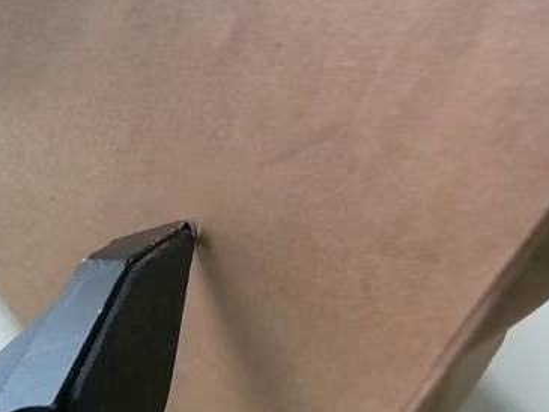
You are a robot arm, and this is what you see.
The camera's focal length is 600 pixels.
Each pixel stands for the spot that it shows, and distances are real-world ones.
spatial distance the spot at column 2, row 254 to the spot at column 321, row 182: 3.4 in
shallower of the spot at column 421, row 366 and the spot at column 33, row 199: the spot at column 421, row 366
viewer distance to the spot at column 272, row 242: 3.8 in
